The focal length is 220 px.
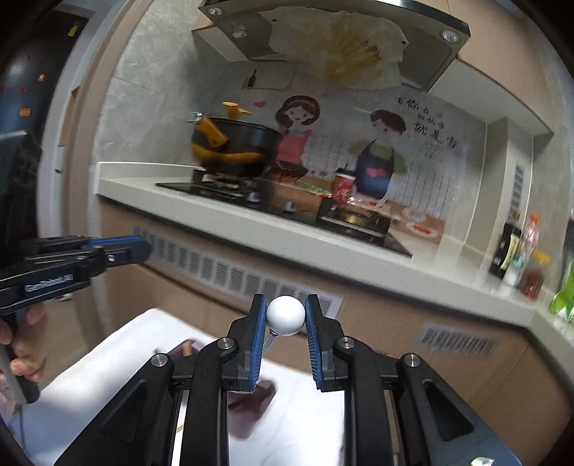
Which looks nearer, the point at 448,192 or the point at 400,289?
the point at 400,289

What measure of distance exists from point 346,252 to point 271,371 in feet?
1.08

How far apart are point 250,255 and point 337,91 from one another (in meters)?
0.85

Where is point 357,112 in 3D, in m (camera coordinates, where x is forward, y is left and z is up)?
(0.805, -0.314, 0.573)

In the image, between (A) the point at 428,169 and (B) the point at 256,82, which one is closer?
(A) the point at 428,169

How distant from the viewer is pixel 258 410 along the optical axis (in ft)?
0.86

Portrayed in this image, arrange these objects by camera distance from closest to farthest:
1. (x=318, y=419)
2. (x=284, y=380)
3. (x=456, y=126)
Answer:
(x=318, y=419), (x=284, y=380), (x=456, y=126)

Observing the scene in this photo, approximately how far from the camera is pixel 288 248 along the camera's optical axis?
392mm

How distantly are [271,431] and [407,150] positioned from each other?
1.05m

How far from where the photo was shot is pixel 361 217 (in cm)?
63.1

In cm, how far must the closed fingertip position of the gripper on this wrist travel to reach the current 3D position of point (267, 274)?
31.6

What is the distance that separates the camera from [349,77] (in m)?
0.69

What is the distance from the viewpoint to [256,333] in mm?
86

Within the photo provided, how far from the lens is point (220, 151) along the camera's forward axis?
1.895ft

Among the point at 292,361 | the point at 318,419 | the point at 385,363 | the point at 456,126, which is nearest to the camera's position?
the point at 385,363

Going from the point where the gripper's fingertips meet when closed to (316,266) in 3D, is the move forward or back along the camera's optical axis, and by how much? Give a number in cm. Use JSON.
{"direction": "forward", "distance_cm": 25.7}

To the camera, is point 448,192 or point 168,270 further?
point 448,192

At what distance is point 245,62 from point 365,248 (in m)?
1.13

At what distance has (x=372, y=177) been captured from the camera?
85.9cm

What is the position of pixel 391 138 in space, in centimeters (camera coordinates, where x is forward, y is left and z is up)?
(79.6, -45.6, 45.0)

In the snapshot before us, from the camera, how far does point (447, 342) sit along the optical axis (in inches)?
14.62

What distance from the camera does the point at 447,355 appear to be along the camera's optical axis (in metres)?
0.38

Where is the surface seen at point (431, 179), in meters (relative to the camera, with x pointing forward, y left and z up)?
(0.787, -0.637, 0.278)

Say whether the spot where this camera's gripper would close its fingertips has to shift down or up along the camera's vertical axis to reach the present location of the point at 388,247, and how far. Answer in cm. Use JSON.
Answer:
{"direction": "up", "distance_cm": 2.8}

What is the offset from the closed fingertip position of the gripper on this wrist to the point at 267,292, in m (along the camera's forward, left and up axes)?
(0.322, 0.039, -0.066)

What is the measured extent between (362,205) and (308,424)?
82.4cm

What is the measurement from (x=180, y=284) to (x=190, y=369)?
52.9 cm
